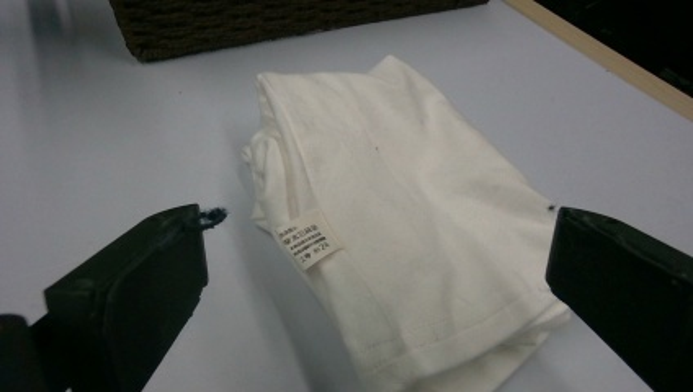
(1) Depth estimate for pixel x=18, y=224, please. Give it in cm. Tell me briefly.
Solution: It's about 17.9cm away.
(2) Please give distance of pixel x=623, y=164 from pixel x=618, y=59. Give it in cm. Tell me briefly.
Solution: Roughly 18.6cm.
(3) Which has the lower depth value, pixel x=337, y=249 or pixel x=618, y=59? Tell me briefly.
Solution: Looks like pixel x=337, y=249.
(4) Compute the norm of the vector from pixel x=18, y=224 to pixel x=469, y=173. Give it in cm. Tell me briefly.
Solution: ~23.5cm
(5) how far apart pixel x=324, y=361 and pixel x=337, y=249
Give it in cm. Tell me briefly.
Solution: Best guess: 5.3cm.
